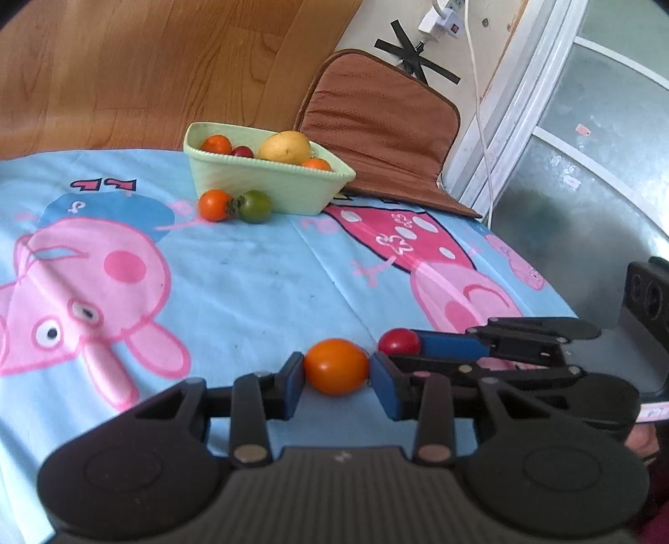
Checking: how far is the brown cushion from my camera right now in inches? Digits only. 21.5
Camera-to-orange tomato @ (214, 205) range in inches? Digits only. 9.1
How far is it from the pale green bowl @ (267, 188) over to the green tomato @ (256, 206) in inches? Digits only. 1.0
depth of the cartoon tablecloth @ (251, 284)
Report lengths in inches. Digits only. 8.0
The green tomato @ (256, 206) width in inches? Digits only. 1.2
